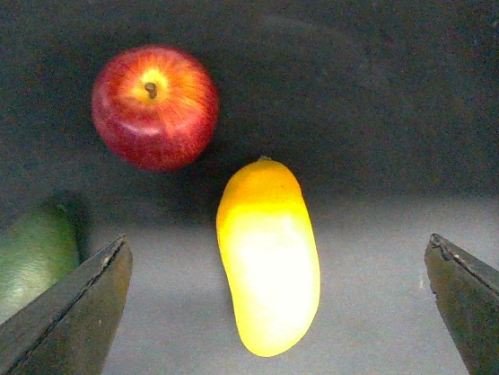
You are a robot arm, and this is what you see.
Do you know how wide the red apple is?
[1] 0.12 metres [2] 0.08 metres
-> 2
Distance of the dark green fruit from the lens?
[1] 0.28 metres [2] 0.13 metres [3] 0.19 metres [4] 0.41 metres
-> 3
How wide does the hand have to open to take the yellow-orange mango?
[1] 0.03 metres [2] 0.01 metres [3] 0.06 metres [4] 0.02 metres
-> 3
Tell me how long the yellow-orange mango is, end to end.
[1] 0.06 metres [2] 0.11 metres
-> 2
